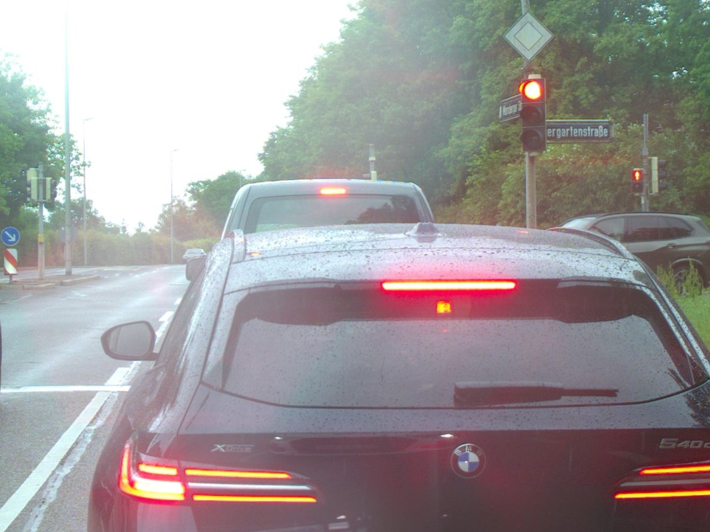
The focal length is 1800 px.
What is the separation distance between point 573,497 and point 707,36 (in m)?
50.5

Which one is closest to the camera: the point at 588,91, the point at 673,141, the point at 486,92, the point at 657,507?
the point at 657,507

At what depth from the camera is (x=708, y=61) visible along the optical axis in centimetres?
5842

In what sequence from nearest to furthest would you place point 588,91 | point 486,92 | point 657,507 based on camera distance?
point 657,507
point 588,91
point 486,92

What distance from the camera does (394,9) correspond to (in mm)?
67645

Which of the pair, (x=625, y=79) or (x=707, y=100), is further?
(x=625, y=79)

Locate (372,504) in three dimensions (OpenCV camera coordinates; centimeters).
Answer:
(4, 55, 421)

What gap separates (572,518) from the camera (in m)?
4.19

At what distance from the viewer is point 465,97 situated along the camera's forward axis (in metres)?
64.8

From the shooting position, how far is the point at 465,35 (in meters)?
64.3

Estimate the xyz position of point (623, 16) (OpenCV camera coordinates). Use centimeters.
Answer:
(919, -849, 6186)

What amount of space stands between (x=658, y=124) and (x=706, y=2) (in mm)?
4098

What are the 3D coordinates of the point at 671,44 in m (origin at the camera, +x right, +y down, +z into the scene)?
(9.94, -6.92, 56.86)

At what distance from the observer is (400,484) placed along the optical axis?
419cm

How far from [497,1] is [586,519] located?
58717mm

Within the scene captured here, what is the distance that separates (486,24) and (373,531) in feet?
195

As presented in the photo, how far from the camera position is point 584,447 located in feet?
13.6

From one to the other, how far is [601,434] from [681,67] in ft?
180

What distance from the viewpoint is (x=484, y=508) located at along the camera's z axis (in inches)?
165

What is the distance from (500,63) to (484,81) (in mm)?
981

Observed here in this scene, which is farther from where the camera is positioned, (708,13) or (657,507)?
(708,13)

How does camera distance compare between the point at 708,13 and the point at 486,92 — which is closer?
the point at 708,13

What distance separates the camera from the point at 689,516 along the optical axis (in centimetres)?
421
